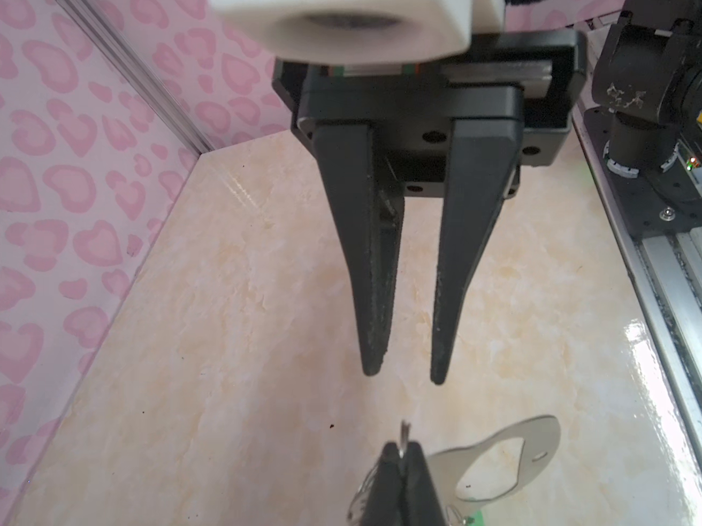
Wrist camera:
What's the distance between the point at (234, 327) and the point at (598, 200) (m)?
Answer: 0.471 m.
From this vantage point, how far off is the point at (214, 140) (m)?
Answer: 0.858 m.
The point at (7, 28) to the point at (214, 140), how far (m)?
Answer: 0.338 m.
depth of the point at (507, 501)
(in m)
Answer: 0.271 m.
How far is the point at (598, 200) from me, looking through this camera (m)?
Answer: 0.371 m.
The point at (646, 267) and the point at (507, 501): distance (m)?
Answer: 0.246 m.
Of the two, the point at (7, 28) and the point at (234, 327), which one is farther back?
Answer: The point at (7, 28).
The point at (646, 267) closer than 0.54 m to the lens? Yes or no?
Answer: Yes.
